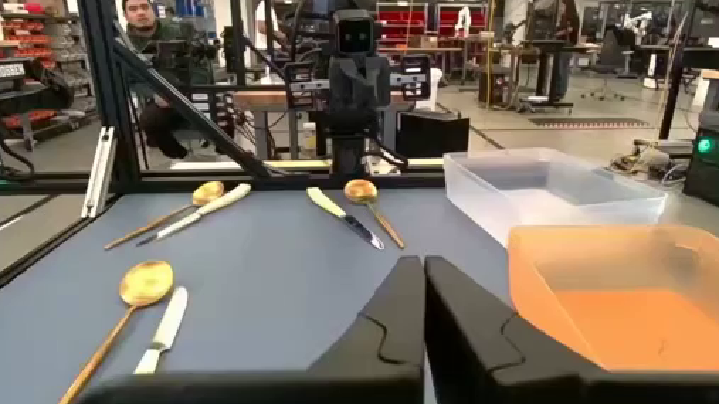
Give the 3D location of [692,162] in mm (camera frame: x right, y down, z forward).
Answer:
(2314, -276, 3116)

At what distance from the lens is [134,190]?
743mm

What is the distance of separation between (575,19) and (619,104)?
1.049 metres

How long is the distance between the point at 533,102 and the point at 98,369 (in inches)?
208.32

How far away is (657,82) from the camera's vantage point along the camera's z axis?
482.8 centimetres

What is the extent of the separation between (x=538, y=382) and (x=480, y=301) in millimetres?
26

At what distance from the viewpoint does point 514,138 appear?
4011 millimetres

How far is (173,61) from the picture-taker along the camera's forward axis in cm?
205.5

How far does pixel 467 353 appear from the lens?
0.068 meters

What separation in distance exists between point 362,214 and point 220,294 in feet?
0.808

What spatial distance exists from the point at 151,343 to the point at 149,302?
59 mm

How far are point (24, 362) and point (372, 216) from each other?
405 mm

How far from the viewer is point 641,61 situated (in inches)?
193.42

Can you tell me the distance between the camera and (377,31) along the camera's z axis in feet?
1.905

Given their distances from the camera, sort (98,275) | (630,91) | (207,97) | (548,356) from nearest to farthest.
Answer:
(548,356)
(98,275)
(207,97)
(630,91)

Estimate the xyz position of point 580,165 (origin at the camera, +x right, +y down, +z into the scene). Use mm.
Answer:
(324, -54, 665)

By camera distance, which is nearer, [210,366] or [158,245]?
[210,366]

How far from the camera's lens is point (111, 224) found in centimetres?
62.2

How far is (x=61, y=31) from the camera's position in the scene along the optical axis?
4.238 metres

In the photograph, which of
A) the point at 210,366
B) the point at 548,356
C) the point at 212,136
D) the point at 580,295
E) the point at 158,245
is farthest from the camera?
the point at 212,136

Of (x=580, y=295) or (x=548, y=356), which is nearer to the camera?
(x=548, y=356)

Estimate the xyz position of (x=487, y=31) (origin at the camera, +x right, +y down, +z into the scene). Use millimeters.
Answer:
(1367, -1818, 4915)
